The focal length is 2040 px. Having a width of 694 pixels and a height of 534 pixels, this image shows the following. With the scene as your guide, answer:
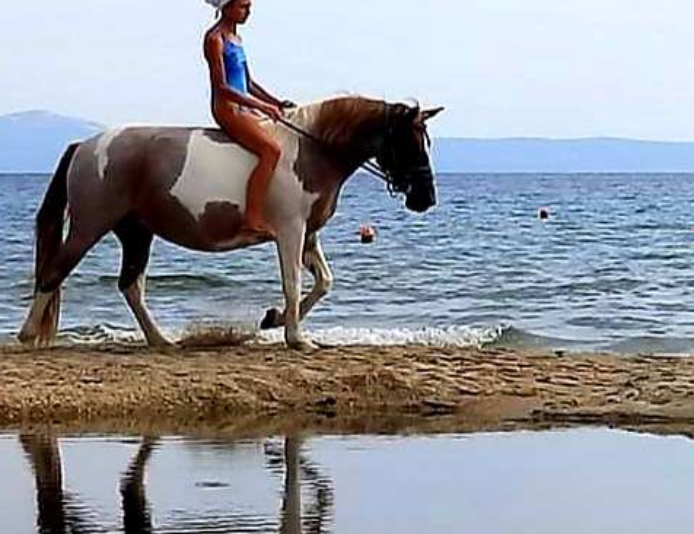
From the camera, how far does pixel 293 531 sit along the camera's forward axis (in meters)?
7.96

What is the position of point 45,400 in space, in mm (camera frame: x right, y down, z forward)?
(-1684, 747, 11464)

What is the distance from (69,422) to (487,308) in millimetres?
11790

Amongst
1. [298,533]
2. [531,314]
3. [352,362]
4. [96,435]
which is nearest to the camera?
[298,533]

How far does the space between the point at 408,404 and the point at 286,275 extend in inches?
79.7

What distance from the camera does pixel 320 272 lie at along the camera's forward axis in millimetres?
13708

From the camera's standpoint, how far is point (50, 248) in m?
13.9

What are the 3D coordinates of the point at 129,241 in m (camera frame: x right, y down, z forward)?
(-1.49, -0.17, 13.99)

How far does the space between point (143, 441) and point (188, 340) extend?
152 inches

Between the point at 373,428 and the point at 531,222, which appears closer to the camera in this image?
the point at 373,428

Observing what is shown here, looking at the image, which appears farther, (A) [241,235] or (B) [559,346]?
(B) [559,346]

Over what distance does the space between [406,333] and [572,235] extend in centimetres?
2590

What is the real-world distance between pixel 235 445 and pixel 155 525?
2.16m

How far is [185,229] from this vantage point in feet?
43.5

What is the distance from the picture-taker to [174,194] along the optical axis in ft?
43.2

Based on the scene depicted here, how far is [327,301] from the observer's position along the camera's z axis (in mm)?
22622

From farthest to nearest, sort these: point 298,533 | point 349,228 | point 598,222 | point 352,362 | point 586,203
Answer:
1. point 586,203
2. point 598,222
3. point 349,228
4. point 352,362
5. point 298,533

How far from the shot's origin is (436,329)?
1923cm

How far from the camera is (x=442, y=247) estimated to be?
35385mm

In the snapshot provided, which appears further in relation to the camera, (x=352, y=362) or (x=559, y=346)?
(x=559, y=346)

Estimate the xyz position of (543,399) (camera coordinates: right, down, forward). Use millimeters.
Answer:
(1111, 747, 11532)

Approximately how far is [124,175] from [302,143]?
1196 millimetres

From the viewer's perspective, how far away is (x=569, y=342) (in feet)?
61.4
